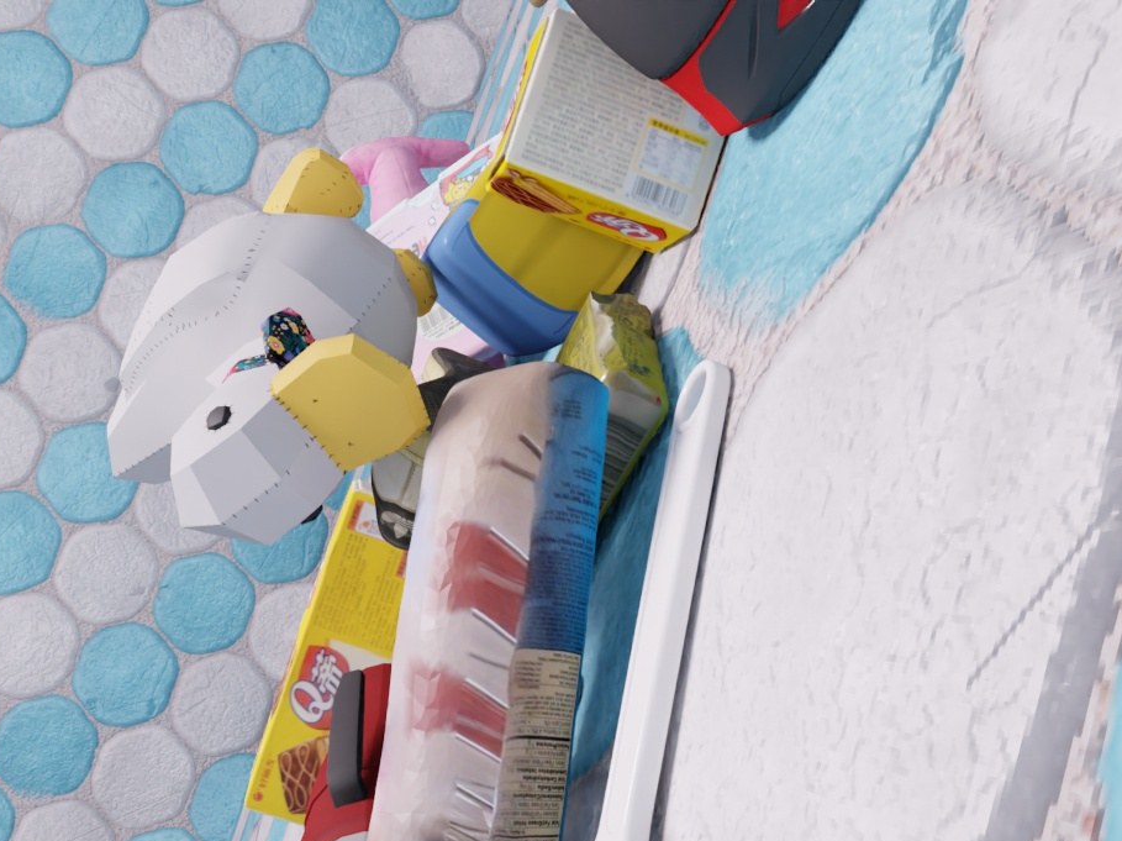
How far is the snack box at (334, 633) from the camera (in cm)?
78.3
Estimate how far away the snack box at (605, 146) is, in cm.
58.8
